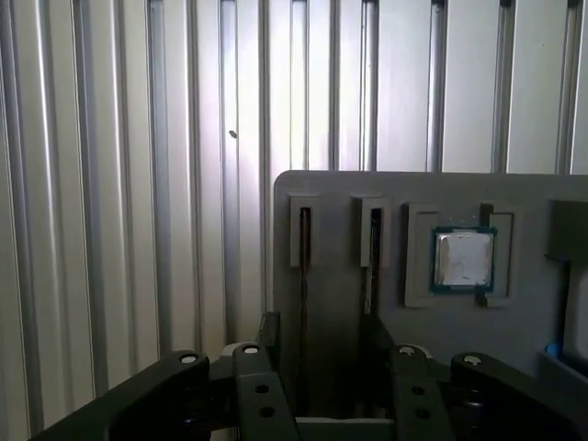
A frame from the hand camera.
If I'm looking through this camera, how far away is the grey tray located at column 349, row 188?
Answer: 204 millimeters
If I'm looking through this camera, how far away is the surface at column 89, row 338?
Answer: 215 millimeters
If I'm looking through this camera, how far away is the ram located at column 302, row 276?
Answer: 197 millimeters
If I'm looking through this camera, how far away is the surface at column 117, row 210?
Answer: 208 millimeters
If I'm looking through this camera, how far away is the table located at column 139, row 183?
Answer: 207 millimeters
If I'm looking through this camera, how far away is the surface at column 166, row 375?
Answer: 95 millimeters
